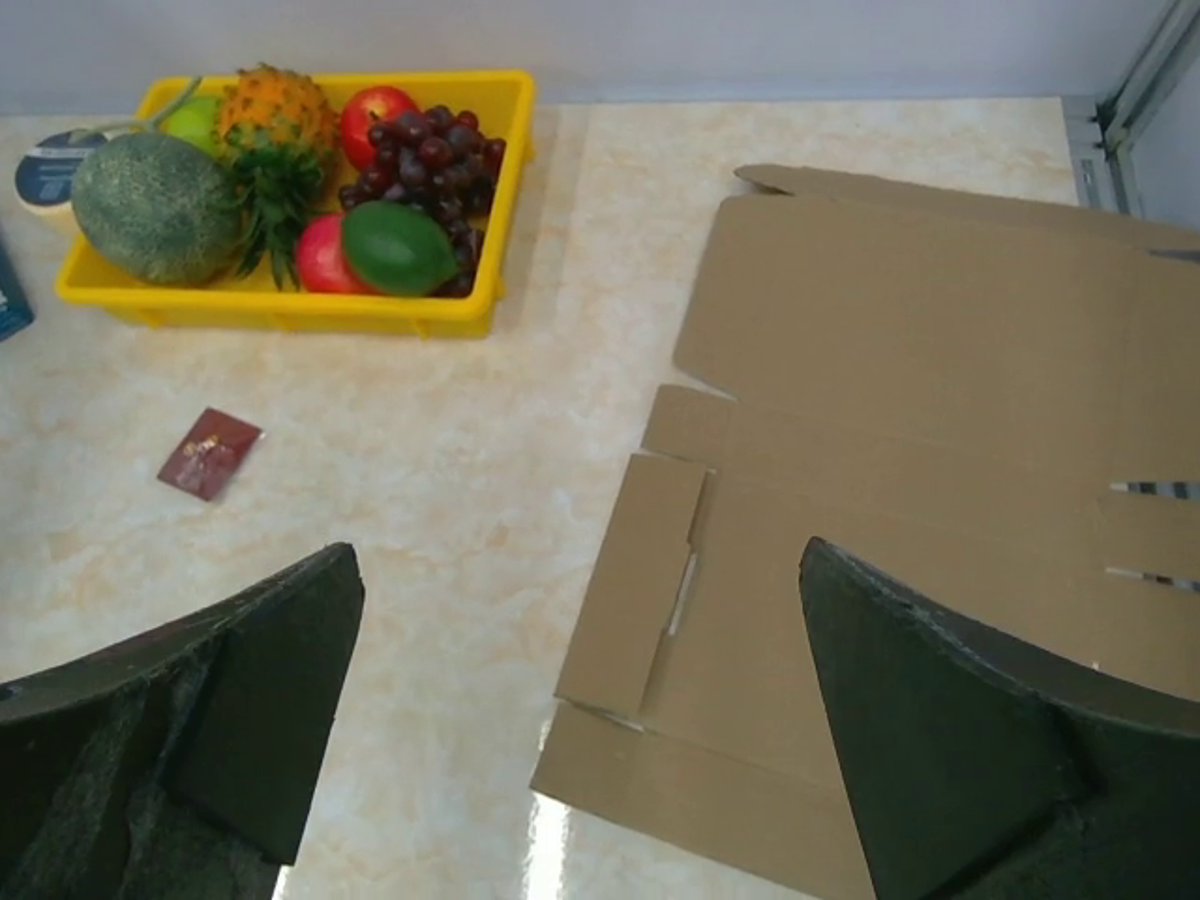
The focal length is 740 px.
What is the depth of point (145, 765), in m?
0.07
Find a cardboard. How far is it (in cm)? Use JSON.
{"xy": [940, 370], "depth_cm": 54.0}
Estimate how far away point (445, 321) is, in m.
0.57
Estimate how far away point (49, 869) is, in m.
0.06
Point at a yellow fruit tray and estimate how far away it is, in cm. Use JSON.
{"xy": [248, 300], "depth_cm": 56.4}
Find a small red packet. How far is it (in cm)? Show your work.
Pixel: (218, 441)
Edges: (184, 490), (235, 418)
Size in pixels = √((235 - 184)² + (490 - 418)²) = 88 px
Actual size ≈ 6.8 cm
Distance from the camera = focal length · actual size / size in pixels = 740 · 6.8 / 88 = 57.2 cm
